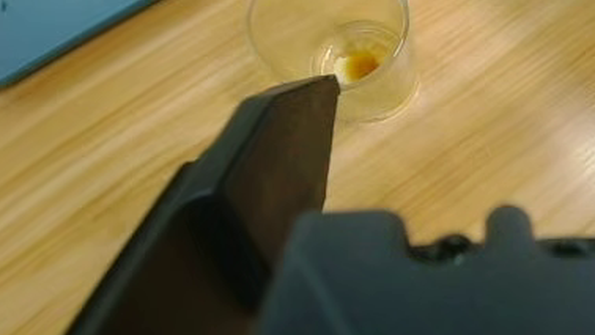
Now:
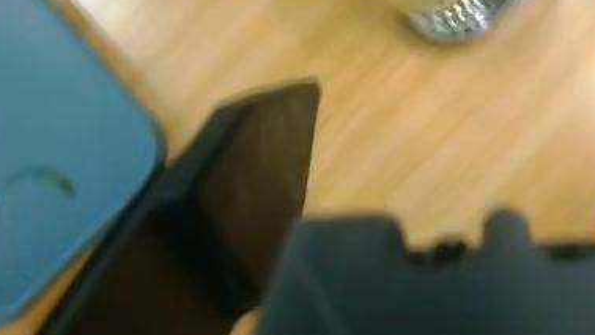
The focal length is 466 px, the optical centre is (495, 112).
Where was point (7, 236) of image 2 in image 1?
[20, 10]
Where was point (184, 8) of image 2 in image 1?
out of view
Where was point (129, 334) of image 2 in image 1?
on the gripper
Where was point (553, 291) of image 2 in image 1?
on the gripper
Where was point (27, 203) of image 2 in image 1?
out of view
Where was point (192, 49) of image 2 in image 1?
out of view
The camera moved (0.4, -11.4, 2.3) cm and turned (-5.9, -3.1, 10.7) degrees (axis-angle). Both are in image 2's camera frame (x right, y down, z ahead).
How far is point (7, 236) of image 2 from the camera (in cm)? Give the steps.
Match in image 1: (20, 10)
Lens distortion: too large to triangulate
Depth by eye ≈ 27.2 cm
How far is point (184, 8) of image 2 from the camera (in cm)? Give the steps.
Match in image 1: out of view, so can't triangulate
Depth by eye ≈ 28.8 cm
